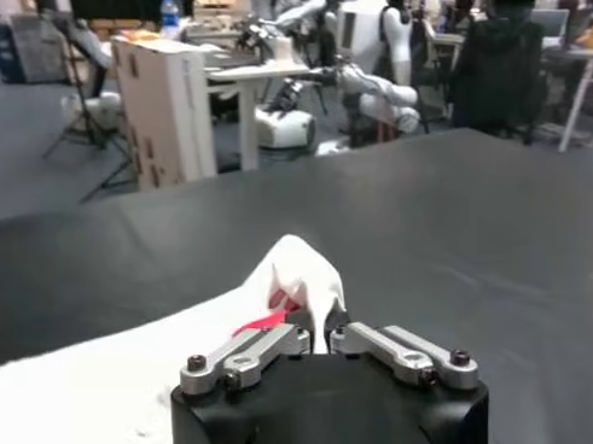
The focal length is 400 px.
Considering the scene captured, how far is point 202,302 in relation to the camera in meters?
0.329

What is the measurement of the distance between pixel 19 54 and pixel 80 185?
13.021 ft

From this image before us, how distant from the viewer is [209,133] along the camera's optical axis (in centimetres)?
126.0

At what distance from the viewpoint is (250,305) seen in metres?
0.294

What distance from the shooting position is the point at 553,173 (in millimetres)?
595

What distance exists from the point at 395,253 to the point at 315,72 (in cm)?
138.3

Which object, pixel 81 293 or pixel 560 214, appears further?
pixel 560 214

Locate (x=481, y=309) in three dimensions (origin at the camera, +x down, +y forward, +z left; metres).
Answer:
(0.073, 0.327, -0.154)

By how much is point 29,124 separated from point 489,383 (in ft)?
14.068

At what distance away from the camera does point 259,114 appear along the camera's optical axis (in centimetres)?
285.5

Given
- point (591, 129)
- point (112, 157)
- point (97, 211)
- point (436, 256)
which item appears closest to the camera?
point (436, 256)

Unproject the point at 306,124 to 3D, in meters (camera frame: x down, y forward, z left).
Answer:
(-0.729, 2.984, -0.073)

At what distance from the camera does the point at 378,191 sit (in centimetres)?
52.3

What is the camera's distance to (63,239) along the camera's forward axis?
0.406 m

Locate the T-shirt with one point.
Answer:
(300, 280)

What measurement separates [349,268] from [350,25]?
1.832 metres

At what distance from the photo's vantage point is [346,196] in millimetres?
510

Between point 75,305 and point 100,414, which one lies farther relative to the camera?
point 75,305
